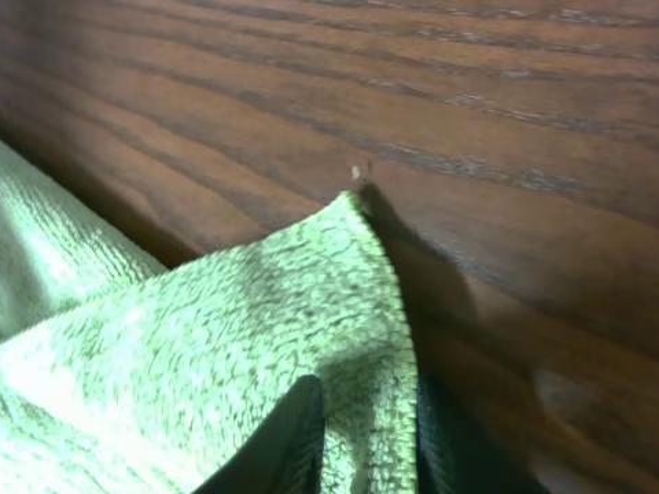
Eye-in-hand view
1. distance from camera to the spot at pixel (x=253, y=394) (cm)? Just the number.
11.9
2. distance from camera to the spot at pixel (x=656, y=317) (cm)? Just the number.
8.3
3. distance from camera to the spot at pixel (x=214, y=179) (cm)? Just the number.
14.5
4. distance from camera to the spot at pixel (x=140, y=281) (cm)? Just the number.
14.6
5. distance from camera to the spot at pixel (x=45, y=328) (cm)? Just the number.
16.2
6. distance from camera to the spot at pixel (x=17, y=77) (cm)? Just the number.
20.8
